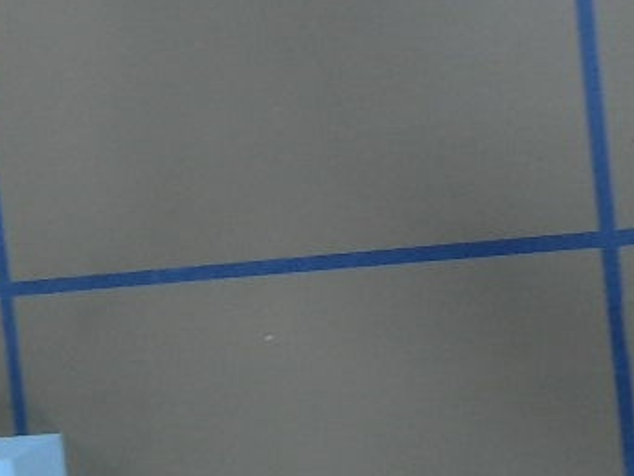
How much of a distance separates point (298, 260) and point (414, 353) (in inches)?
3.60

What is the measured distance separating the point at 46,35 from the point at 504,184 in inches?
12.01

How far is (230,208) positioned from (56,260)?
0.402ft

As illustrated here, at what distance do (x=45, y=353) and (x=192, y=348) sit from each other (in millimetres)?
101

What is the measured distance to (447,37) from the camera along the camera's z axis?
0.502 metres

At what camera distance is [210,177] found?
1.765 feet

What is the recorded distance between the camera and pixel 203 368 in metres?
0.545

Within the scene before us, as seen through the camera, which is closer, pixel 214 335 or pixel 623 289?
pixel 623 289

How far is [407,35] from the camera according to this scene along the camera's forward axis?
507mm

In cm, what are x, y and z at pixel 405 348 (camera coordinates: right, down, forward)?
(5.4, 6.8, 51.9)

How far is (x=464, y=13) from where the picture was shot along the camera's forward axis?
499 mm

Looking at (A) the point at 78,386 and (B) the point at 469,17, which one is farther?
(A) the point at 78,386

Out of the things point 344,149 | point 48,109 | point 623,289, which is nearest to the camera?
point 623,289

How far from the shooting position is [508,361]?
50.6 centimetres

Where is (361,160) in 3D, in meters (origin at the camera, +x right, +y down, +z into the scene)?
(0.027, -0.047, 0.518)

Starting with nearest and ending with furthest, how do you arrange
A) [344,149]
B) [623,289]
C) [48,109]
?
[623,289]
[344,149]
[48,109]

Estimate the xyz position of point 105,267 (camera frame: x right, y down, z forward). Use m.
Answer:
(-0.136, 0.019, 0.554)

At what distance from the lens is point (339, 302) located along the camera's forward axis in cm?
52.5

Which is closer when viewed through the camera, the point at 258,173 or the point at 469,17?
the point at 469,17

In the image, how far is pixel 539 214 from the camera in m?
0.496

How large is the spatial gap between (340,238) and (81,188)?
0.571 feet

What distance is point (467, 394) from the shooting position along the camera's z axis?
51.3 cm

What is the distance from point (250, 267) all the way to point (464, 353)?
0.464ft
